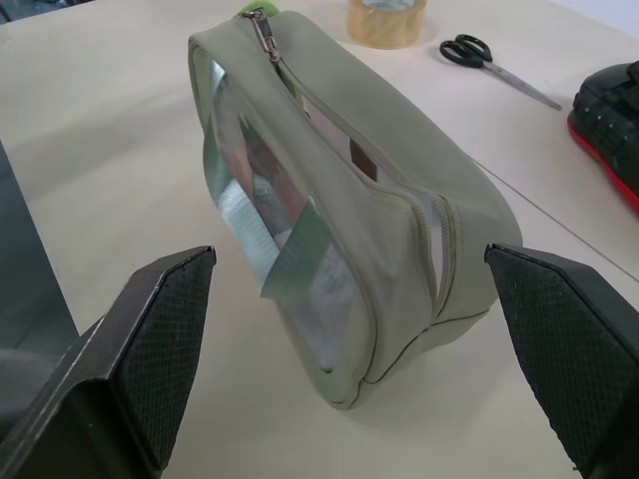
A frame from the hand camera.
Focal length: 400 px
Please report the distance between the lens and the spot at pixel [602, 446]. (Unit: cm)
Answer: approximately 6.2 cm
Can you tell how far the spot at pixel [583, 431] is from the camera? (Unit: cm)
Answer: approximately 6.6 cm
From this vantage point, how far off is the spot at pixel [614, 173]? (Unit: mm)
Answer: approximately 367 mm
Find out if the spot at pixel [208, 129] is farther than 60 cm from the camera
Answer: no
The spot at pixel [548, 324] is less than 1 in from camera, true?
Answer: no
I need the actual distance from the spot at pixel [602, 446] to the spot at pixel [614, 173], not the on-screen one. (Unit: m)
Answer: approximately 0.396 m
